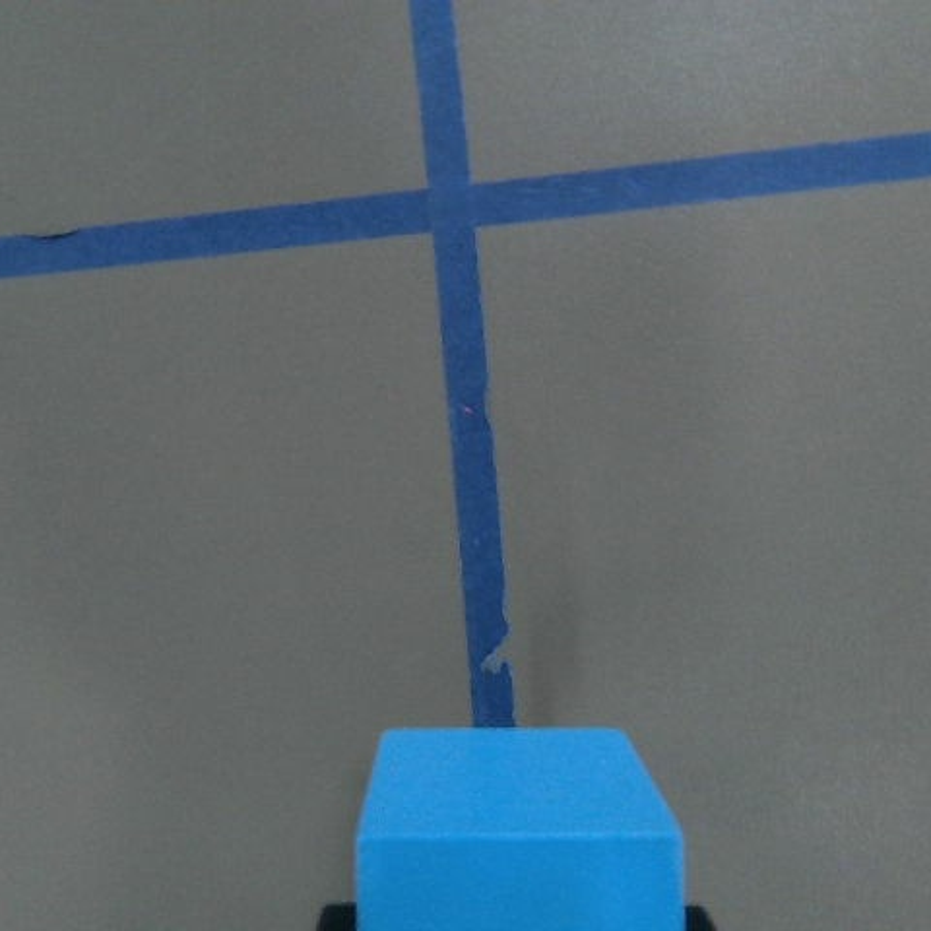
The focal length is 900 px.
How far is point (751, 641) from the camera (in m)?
0.206
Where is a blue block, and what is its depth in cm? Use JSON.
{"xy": [497, 829], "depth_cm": 12.9}
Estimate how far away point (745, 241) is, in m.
0.204
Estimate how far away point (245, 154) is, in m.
0.212
